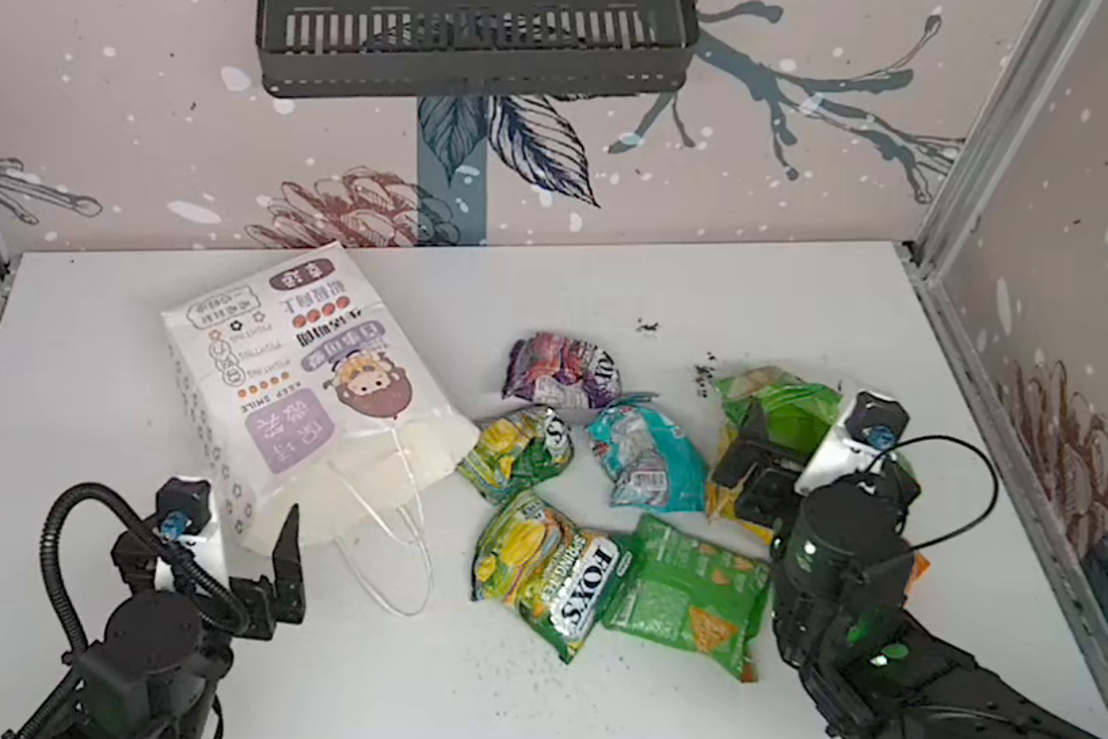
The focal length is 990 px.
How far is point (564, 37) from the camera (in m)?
1.067
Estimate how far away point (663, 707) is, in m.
0.878
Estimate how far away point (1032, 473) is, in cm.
107.6
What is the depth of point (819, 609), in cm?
64.6
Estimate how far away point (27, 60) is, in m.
1.065
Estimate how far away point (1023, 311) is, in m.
1.092
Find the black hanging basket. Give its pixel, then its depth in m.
(322, 29), 0.950 m
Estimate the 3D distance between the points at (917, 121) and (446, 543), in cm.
71.7
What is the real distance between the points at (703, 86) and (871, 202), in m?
0.303
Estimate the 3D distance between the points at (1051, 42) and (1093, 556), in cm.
52.1
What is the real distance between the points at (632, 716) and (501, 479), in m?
0.243
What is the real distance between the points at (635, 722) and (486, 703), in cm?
13.1
